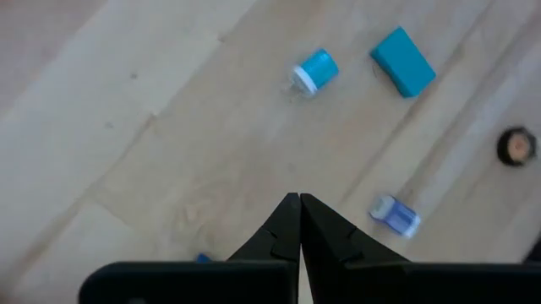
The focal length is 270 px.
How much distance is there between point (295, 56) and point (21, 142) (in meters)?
0.248

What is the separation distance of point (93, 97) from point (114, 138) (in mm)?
38

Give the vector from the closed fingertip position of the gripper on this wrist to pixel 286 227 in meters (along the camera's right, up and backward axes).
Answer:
(-0.006, -0.001, 0.035)

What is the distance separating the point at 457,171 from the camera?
0.989 feet

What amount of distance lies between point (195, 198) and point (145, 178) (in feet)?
0.155

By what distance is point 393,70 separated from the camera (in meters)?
0.265

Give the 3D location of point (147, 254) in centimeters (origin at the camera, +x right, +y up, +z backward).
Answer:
(-11.5, -9.1, -24.9)

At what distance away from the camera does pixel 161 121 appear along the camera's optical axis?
9.59 inches

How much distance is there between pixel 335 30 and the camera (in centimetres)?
26.7

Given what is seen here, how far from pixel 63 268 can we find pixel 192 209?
0.393ft

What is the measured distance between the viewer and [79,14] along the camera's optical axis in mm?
227

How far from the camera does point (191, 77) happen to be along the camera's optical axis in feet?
0.807

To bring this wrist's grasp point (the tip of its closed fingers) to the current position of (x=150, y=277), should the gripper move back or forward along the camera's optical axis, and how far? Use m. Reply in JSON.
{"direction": "back", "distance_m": 0.074}

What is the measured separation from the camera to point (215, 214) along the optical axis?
0.846 feet

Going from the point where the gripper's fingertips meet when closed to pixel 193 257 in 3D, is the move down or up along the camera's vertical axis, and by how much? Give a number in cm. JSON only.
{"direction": "down", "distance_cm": 7.7}

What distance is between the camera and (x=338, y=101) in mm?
272

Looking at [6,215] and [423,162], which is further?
[423,162]

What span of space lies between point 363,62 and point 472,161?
6.68 inches

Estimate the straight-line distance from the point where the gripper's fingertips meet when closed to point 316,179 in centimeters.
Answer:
16.7

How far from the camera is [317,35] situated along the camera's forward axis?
0.264m

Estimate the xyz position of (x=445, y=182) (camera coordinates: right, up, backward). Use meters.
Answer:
(0.191, -0.031, -0.300)

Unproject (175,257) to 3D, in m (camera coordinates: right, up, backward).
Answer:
(-0.091, -0.096, -0.254)

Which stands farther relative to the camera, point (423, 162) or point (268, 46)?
point (423, 162)

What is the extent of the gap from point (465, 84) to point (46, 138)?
0.412 m
